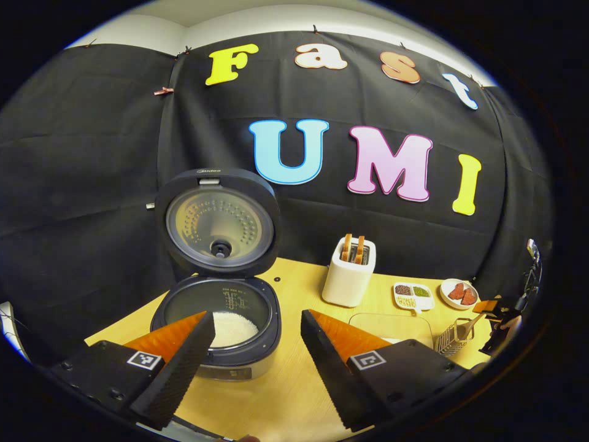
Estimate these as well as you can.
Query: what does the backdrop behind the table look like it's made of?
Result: it looks like black fabric hung up like a curtain.
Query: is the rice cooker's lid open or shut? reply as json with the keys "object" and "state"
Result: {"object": "rice cooker lid", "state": "open"}
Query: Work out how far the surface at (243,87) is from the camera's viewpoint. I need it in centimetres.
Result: 69.2
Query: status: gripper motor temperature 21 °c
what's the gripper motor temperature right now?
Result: 21 °c
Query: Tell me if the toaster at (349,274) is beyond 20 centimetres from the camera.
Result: yes
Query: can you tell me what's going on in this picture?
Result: a fisheye view past two gripper fingers shows a table with a rice cooker, a white toaster and some food dishes, in front of a black backdrop with colourful letters on it.
